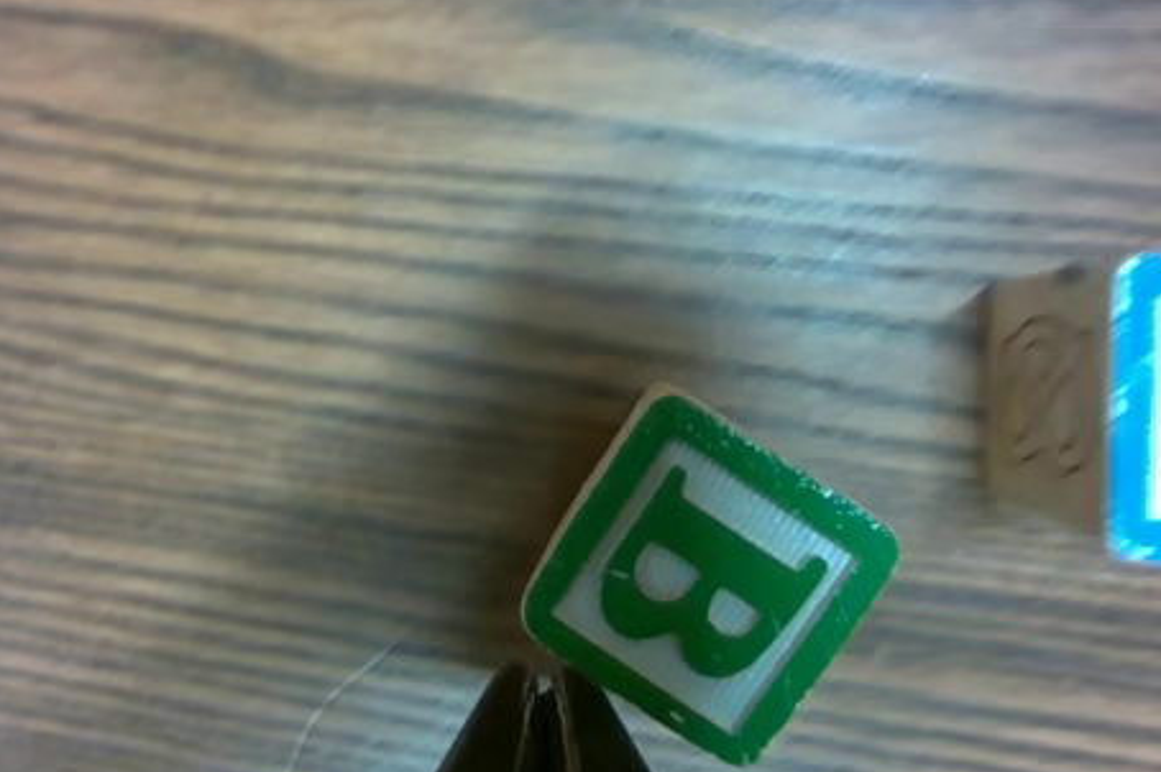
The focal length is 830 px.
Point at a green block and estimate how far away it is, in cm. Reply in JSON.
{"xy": [714, 571], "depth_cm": 8.5}
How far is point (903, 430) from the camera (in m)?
0.111
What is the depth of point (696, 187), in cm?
11.2
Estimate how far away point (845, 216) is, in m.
0.111
